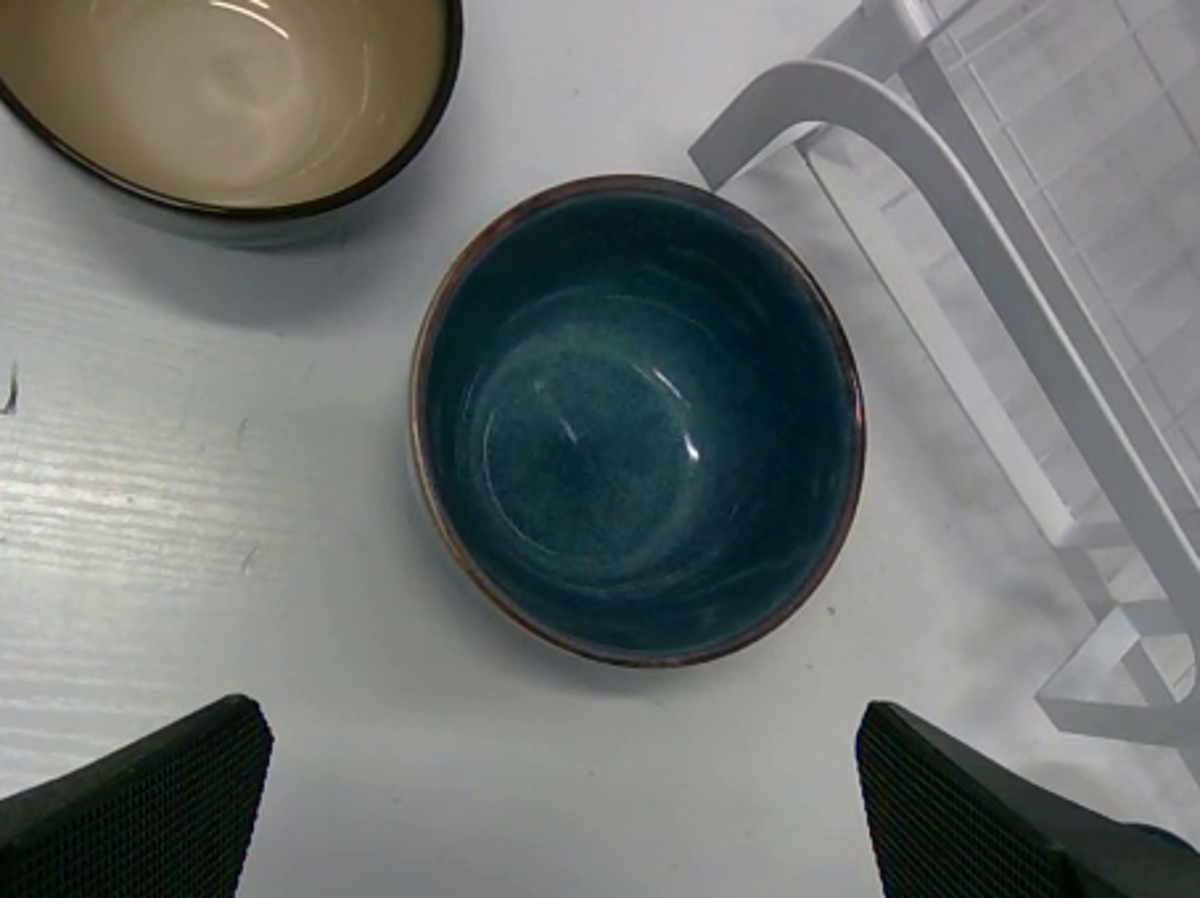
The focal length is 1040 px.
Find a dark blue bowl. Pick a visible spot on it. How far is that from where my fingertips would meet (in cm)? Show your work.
Where the fingertips would meet: at (557, 719), depth ≈ 14.9 cm
Dark blue bowl: at (638, 418), depth ≈ 35.2 cm
Forward = object depth - fingertip depth = 35.2 - 14.9 = 20.3 cm
Right of the fingertips ≈ 1.9 cm
Down from the fingertips ≈ -7.8 cm
Distance = sqrt(forward^2 + right^2 + down^2) = sqrt(20.3^2 + 1.9^2 + (-7.8)^2) = 21.8 cm
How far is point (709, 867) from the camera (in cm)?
36.2
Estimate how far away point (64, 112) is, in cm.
27.5
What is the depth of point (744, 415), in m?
0.346
